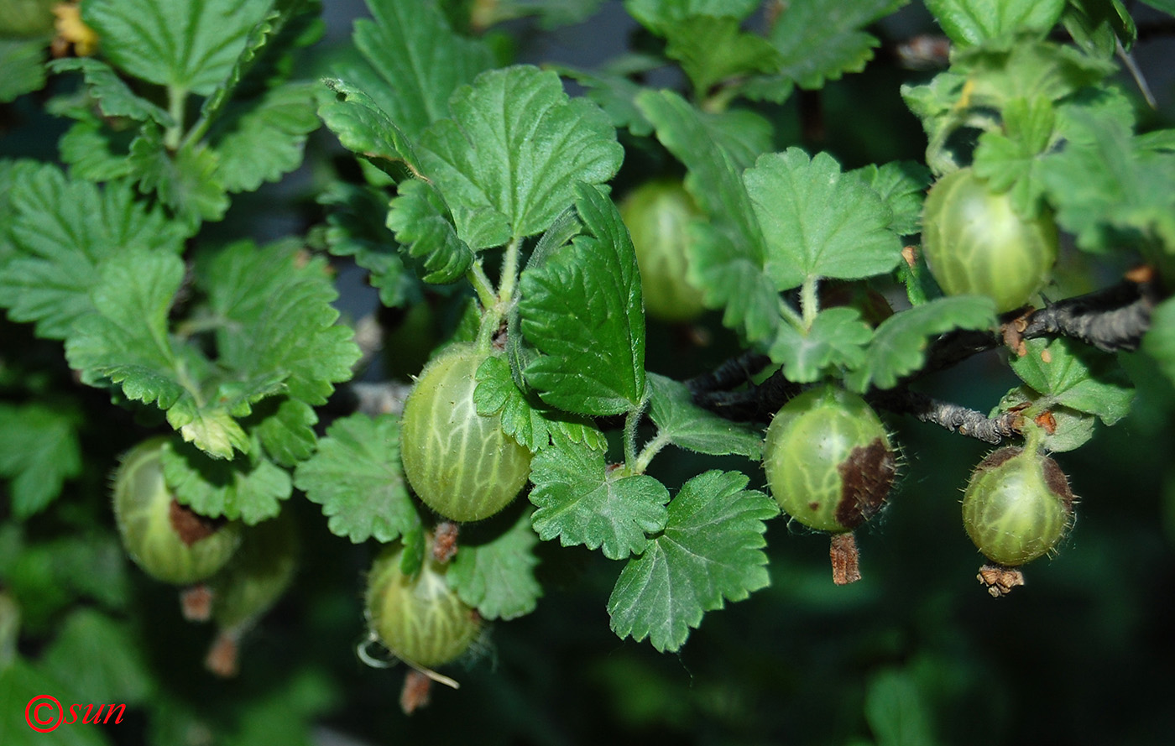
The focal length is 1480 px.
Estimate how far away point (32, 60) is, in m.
0.212
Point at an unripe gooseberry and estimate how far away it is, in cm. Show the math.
Location: (458, 442)
Opposite edges: (435, 360), (479, 519)
Size in the image = √((479 − 435)² + (519 − 360)²) = 165 px
Actual size ≈ 1.8 cm
Distance from the camera = focal length × actual size ÷ size in the image = 1480 × 1.8 ÷ 165 = 16.1 cm
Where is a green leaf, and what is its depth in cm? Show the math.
Location: (726, 225)
Opposite edges: (667, 91), (761, 337)
Size in the image = √((761 − 667)² + (337 − 91)²) = 263 px
Actual size ≈ 2.6 cm
Distance from the camera = focal length × actual size ÷ size in the image = 1480 × 2.6 ÷ 263 = 14.6 cm
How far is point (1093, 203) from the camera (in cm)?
13.6
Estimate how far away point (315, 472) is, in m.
0.187
